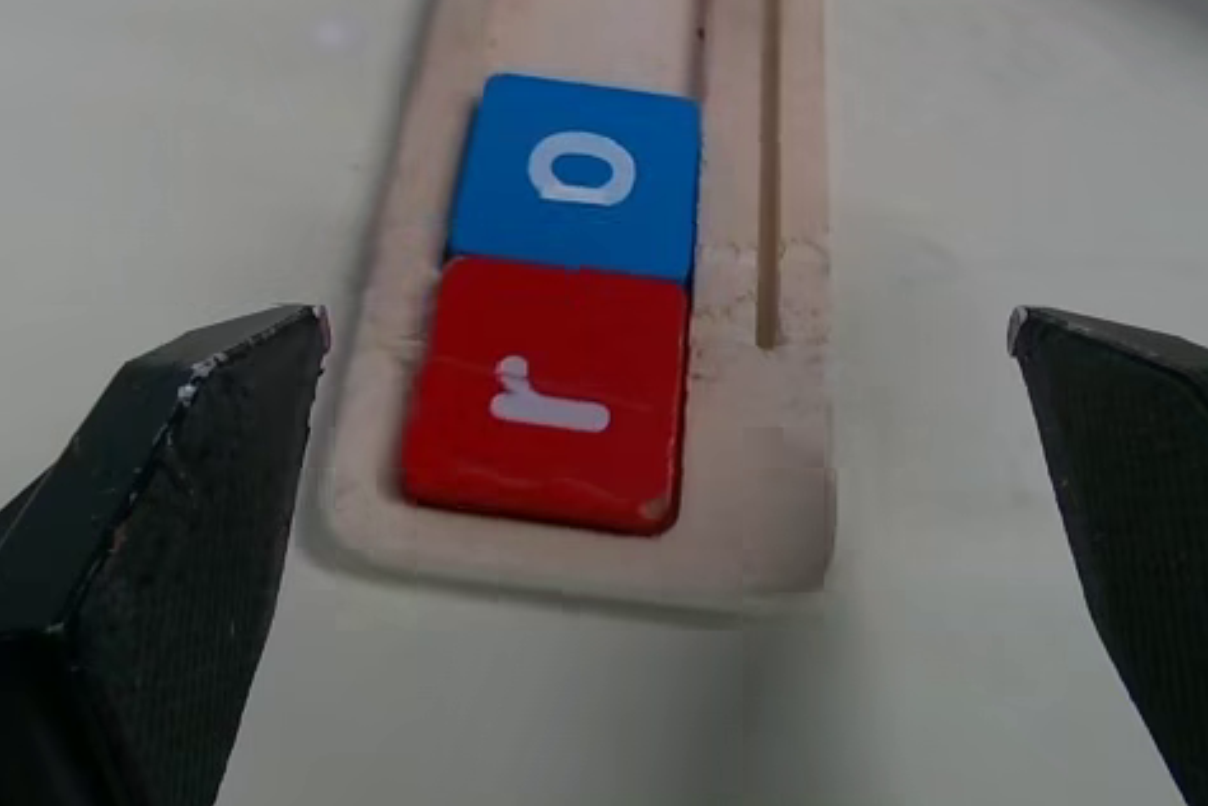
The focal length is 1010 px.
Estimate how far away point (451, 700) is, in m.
0.102
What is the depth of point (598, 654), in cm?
10.6
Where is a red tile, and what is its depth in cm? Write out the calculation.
Pixel: (548, 385)
Edge pixels: (418, 377), (681, 411)
Apparent span = √((681 − 418)² + (411 − 377)²) = 265 px
Real span ≈ 3.1 cm
Distance from the camera = focal length × real span / apparent span = 1010 × 3.1 / 265 = 11.8 cm
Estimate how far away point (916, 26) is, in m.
0.159
